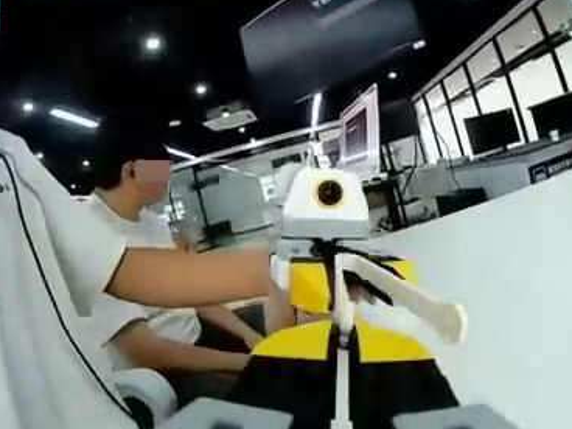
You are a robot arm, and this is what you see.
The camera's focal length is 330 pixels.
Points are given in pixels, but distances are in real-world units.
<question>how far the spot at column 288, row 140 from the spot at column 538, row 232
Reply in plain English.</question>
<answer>Best guess: 5.08 meters.</answer>
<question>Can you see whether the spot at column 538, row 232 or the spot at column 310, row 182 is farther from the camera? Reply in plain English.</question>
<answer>I'd go with the spot at column 538, row 232.</answer>
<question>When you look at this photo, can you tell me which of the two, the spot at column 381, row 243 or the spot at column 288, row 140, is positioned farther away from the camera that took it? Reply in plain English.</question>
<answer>It would be the spot at column 288, row 140.</answer>
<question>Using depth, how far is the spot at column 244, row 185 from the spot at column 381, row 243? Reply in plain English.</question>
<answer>Roughly 4.67 meters.</answer>
